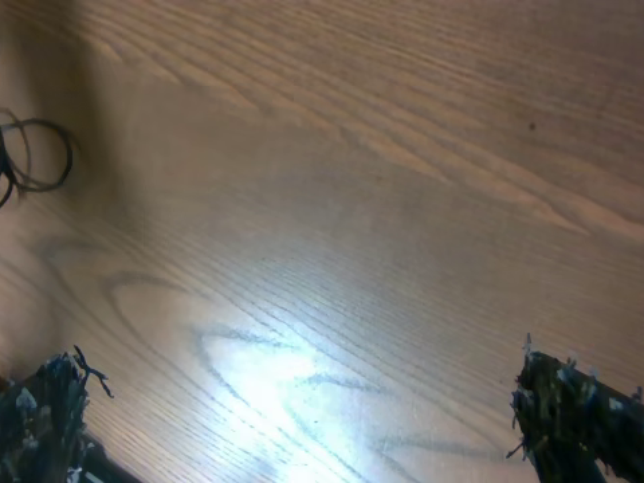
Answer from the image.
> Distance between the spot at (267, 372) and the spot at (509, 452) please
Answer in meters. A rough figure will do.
About 0.21 m
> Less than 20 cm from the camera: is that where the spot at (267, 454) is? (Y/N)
N
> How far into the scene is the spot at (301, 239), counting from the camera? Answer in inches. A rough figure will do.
About 15 in
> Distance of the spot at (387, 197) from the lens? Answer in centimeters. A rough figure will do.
About 37 cm
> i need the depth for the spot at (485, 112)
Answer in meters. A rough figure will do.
About 0.36 m
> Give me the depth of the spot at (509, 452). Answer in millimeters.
About 351 mm
